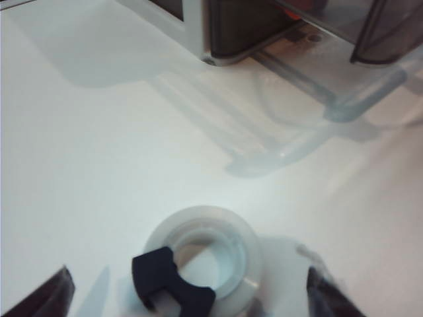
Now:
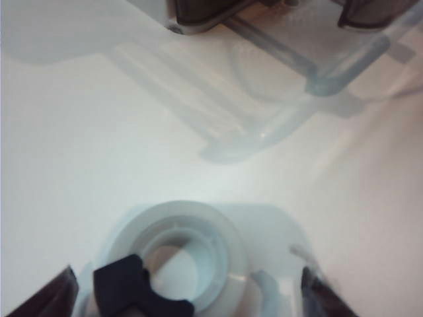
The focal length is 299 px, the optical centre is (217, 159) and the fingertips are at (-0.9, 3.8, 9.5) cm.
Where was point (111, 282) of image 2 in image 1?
[146, 268]
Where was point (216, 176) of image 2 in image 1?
[239, 187]
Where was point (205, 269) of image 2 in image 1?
[226, 266]
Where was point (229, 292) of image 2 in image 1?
[246, 285]
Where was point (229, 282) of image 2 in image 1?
[246, 278]
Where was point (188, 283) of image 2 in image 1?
[210, 277]
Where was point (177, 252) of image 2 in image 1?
[202, 250]
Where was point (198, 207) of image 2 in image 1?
[222, 212]
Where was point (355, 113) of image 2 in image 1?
[370, 138]
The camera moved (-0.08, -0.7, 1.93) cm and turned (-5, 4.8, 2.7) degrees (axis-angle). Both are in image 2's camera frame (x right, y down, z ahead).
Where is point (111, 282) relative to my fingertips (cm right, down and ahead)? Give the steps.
Match in image 1: (146, 268)
Lens distortion: small
Without the rotation = (146, 268) rotated by (5, -4.8, -2.7) degrees = (126, 245)
Parallax in y = 245 - 282 = -37 px
Pixels from centre = 245 - 159 = 86 px
Depth = (focal length × move down - pixels from centre × move ahead) / parallax = (299 × (-0.7) - 86 × 1.93) / (-37) = (-209.3 - 165.98) / (-37) = -375.28 / (-37) = 10.1 cm
Right of the camera = (x - centre x) × depth / focal length = (111 - 217) × 10.1 / 299 = -3.6 cm
Down from the camera = (y - centre y) × depth / focal length = (282 - 159) × 10.1 / 299 = 4.2 cm
Offset = (right, down, depth) - fingertips = (-3.6, 4.2, 10.1) - (-0.9, 3.8, 9.5) = (-2.7, 0.4, 0.6) cm
If I closed now, would that point be between the fingertips? maybe
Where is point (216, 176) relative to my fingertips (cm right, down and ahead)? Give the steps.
Match in image 1: (239, 187)
Lens distortion: small
Without the rotation = (239, 187) rotated by (5, -4.8, -2.7) degrees = (215, 160)
Parallax in y = 160 - 176 = -16 px
Pixels from centre = 160 - 159 = 1 px
Depth = (focal length × move down - pixels from centre × move ahead) / parallax = (299 × (-0.7) - 1 × 1.93) / (-16) = (-209.3 - 1.93) / (-16) = -211.23 / (-16) = 13.2 cm
Right of the camera = (x - centre x) × depth / focal length = (216 - 217) × 13.2 / 299 = 0.0 cm
Down from the camera = (y - centre y) × depth / focal length = (176 - 159) × 13.2 / 299 = 0.8 cm
Offset = (right, down, depth) - fingertips = (0.0, 0.8, 13.2) - (-0.9, 3.8, 9.5) = (0.9, -3.0, 3.7) cm
If I closed now, would that point be between the fingertips? no
